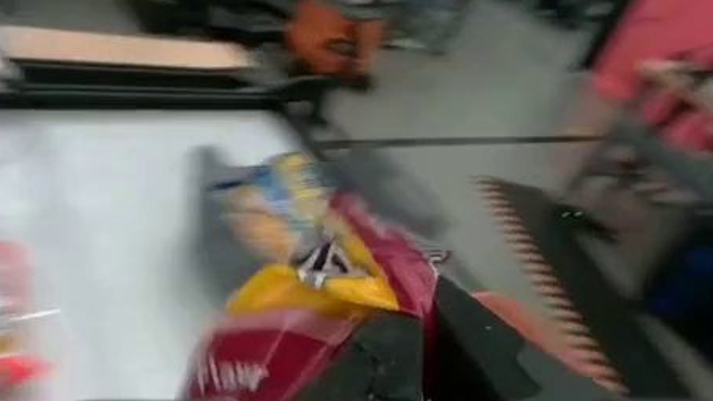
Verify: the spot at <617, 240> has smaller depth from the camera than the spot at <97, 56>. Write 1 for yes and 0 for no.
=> 0
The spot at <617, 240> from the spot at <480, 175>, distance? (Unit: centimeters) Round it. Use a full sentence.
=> The straight-line distance between the spot at <617, 240> and the spot at <480, 175> is 77 cm.
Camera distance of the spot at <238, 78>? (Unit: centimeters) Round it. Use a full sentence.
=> The spot at <238, 78> lies at roughly 65 cm from the camera.
